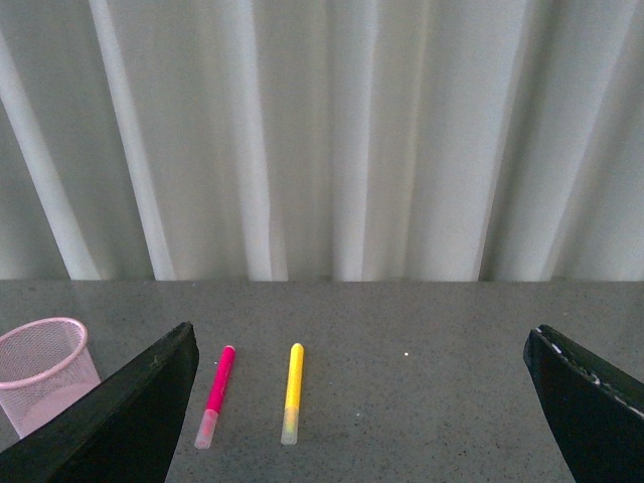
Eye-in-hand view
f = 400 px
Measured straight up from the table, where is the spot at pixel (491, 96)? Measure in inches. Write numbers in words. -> eleven inches
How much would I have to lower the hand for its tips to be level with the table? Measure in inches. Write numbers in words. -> twelve inches
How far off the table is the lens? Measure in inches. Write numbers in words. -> fourteen inches
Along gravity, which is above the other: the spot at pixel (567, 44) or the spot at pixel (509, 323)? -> the spot at pixel (567, 44)
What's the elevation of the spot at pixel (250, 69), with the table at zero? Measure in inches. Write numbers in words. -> thirteen inches
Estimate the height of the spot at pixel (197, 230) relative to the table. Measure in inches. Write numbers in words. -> three inches
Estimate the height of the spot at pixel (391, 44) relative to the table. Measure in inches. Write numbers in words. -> fourteen inches
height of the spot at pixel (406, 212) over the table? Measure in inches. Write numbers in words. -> four inches
